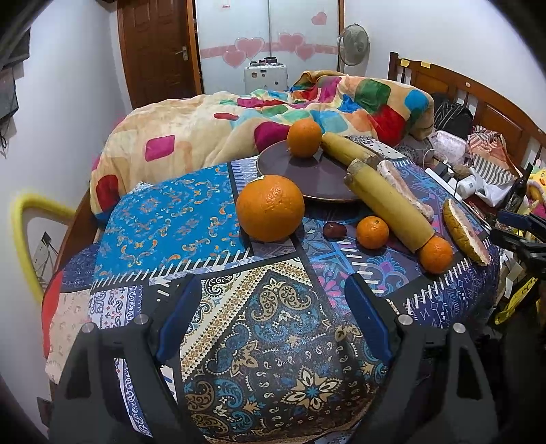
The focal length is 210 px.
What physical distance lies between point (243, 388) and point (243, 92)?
2.171 m

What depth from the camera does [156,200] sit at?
0.276 meters

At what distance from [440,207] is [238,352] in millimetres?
306

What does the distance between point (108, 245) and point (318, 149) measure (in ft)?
1.117

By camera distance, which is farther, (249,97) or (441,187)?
(249,97)

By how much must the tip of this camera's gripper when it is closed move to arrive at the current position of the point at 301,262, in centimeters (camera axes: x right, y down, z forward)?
(2.5, 0.4, 5.7)

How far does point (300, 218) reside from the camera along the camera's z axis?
0.194m

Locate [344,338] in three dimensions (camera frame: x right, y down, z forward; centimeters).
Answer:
(5.2, 8.7, 13.1)

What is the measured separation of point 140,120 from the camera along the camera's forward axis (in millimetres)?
547

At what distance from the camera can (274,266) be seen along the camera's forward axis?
0.613ft

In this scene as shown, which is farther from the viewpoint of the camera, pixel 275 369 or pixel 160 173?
pixel 160 173

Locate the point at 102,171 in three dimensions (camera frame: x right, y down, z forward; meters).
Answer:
(-0.528, -0.150, 0.473)

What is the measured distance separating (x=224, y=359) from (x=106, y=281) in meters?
0.163

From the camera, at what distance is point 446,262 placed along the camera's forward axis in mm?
143

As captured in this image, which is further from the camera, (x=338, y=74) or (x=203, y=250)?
(x=338, y=74)

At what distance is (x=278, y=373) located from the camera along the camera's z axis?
116mm

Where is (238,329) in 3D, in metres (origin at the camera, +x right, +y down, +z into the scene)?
(-0.027, 0.083, 0.144)

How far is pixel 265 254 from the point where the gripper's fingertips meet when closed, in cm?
6.8

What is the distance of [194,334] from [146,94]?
110.42 inches

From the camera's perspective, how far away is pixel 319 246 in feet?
0.657

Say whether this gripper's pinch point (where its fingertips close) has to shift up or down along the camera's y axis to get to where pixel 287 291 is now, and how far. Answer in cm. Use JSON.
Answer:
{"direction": "down", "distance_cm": 2.4}

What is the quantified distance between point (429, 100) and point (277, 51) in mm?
1698

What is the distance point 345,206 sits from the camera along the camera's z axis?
0.785 ft

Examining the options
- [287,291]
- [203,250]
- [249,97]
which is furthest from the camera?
[249,97]

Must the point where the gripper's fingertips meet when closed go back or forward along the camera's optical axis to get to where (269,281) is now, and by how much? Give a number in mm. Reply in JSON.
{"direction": "forward", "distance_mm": 44}

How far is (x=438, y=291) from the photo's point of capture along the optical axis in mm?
143

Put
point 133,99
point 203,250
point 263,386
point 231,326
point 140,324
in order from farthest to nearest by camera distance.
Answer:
point 133,99 → point 203,250 → point 231,326 → point 263,386 → point 140,324
